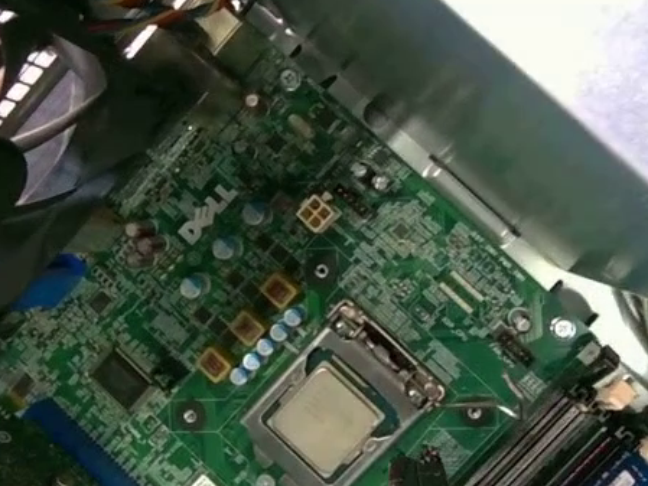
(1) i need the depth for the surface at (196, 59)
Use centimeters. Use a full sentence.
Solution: The camera sees the surface at (196, 59) at a depth of 18.6 cm.
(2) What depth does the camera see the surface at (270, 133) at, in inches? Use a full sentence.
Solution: The surface at (270, 133) sits 8.4 in from the camera.
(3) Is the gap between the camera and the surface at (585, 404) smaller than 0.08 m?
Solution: No.
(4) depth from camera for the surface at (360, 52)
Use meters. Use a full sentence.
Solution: The surface at (360, 52) is at a depth of 0.145 m.
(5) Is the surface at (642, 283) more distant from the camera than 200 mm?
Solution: No.
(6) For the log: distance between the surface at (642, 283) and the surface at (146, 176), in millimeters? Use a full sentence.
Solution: The surface at (642, 283) and the surface at (146, 176) sit about 177 mm from each other.
